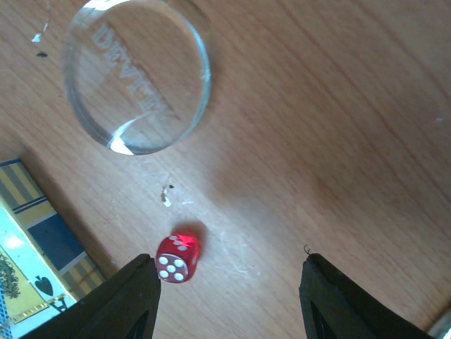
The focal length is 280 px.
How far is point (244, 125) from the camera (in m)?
0.11
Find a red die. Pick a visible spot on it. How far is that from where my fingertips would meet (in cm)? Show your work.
Where the fingertips would meet: at (228, 267), depth ≈ 9.5 cm
Red die: at (177, 253), depth ≈ 11.8 cm
Forward = object depth − fingertip depth = 11.8 − 9.5 = 2.3 cm
Right of the fingertips ≈ -2.2 cm
Down from the fingertips ≈ 0.2 cm
Distance = √(forward² + right² + down²) = √(2.3² + (-2.2)² + 0.2²) = 3.2 cm
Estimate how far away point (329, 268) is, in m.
0.08
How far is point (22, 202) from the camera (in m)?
0.13
